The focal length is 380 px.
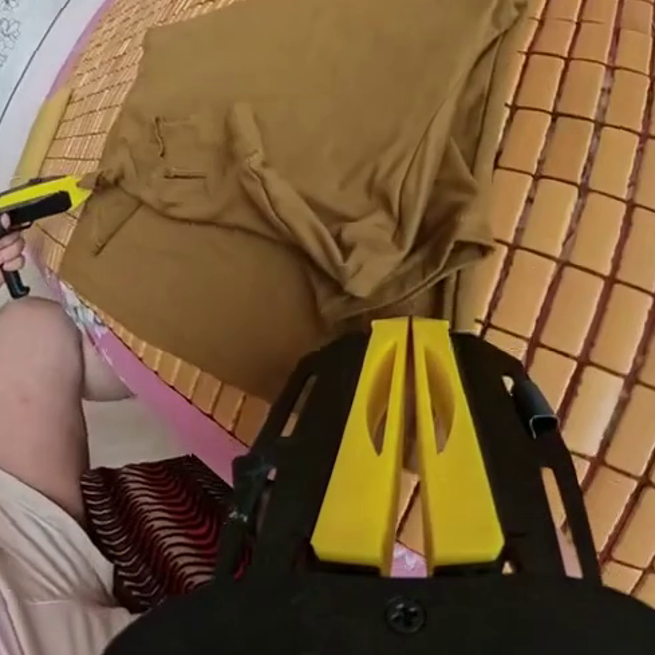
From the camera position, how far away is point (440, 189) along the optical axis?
172 millimetres

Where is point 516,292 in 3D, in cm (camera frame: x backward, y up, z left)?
(-16.0, 1.6, -8.8)

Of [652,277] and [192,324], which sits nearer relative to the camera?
[652,277]

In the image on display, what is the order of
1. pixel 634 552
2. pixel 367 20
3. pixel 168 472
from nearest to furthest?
pixel 634 552
pixel 367 20
pixel 168 472

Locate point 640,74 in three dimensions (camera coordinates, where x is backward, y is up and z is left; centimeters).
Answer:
(-12.7, 14.1, -16.1)

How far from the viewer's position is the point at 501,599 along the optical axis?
4.2cm

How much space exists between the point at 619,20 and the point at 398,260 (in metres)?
0.211

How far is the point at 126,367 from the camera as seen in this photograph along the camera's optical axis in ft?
1.124

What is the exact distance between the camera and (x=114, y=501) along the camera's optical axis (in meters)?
0.392

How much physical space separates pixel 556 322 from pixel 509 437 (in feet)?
0.343

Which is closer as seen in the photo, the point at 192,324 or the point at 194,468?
the point at 192,324

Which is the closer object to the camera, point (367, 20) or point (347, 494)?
point (347, 494)

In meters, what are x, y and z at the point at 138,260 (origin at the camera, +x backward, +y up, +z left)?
(-0.328, 0.060, 0.176)

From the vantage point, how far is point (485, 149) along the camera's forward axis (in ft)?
0.555

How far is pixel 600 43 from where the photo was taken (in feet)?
0.461

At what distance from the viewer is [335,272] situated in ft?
0.637

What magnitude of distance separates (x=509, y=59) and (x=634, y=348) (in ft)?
0.590

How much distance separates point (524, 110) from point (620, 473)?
0.193 m

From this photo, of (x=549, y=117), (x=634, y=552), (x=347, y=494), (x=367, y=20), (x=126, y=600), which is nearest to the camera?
(x=347, y=494)

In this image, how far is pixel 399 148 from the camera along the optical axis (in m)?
0.187

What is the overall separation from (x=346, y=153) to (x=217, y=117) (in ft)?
0.504

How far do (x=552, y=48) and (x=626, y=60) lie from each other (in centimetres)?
4.5

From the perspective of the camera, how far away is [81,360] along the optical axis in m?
0.527
